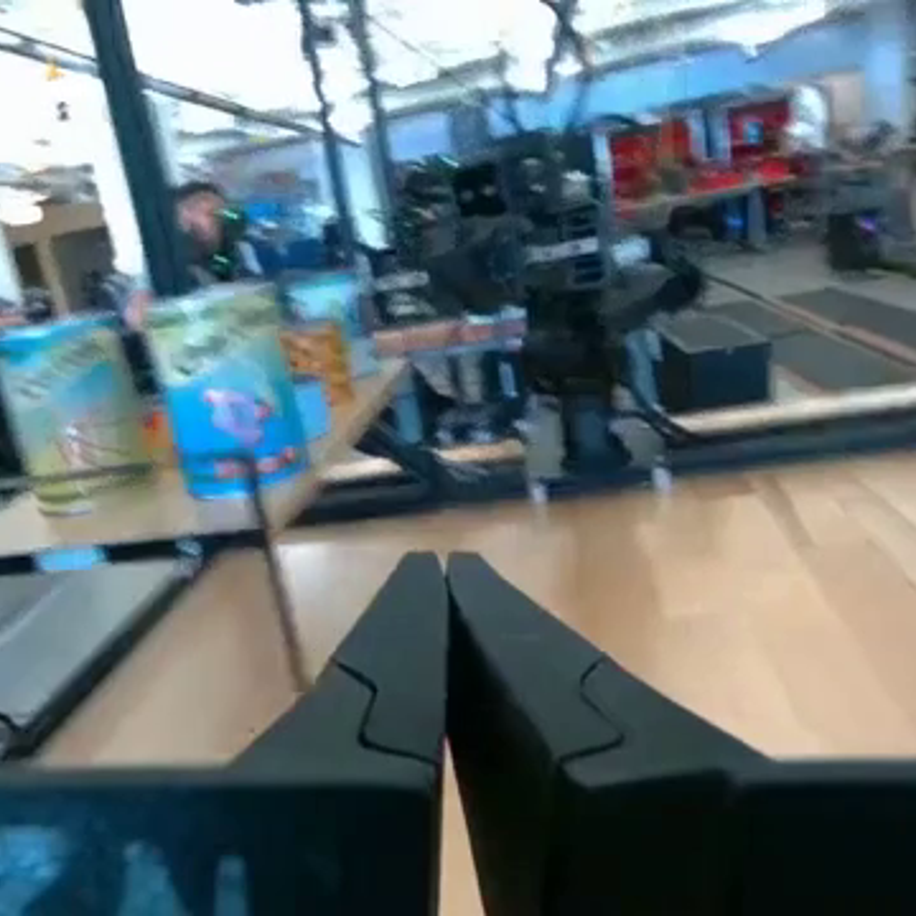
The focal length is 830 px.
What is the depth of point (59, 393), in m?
0.429
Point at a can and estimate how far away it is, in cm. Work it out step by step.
Location: (62, 372)
Edges: (46, 325), (99, 490)
Size in pixels = √((99 - 46)² + (490 - 325)²) = 173 px
Physical size ≈ 9.0 cm
Distance from the camera = focal length × physical size / size in pixels = 830 × 9.0 / 173 = 43.2 cm
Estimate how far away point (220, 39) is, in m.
4.313
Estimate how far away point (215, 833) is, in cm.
3.4
